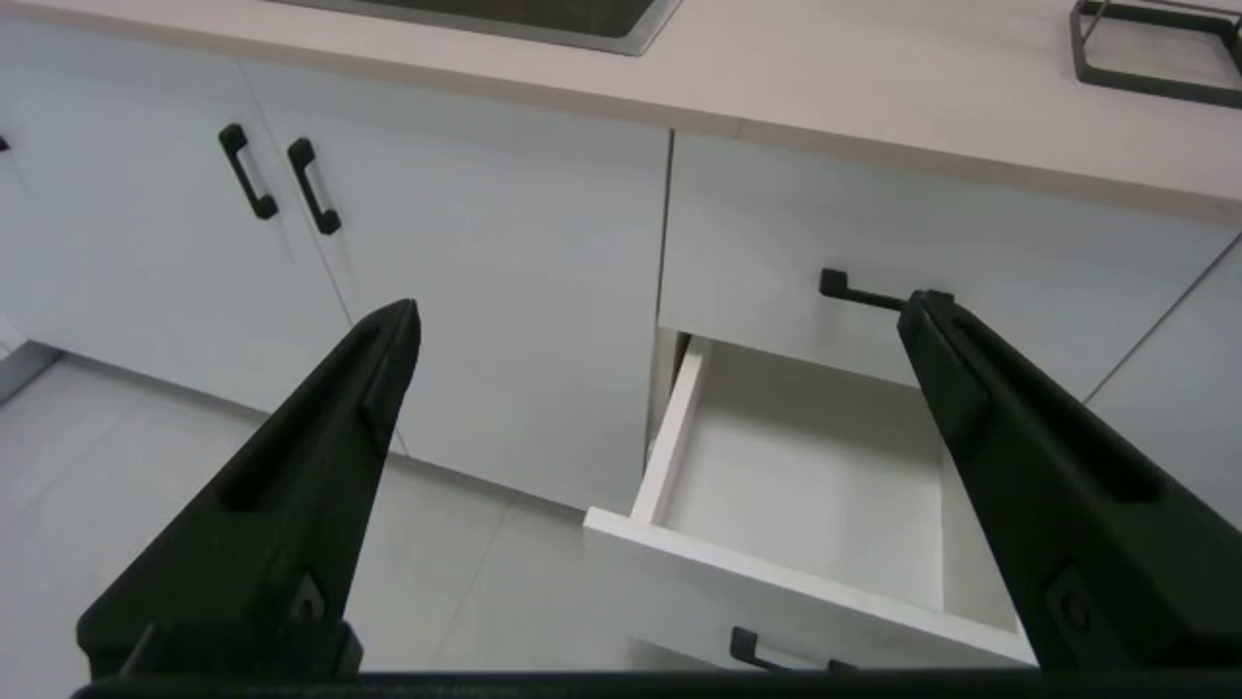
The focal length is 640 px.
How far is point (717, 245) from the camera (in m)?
0.541
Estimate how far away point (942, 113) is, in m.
0.447
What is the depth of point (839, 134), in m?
0.425
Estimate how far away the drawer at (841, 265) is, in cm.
48.6
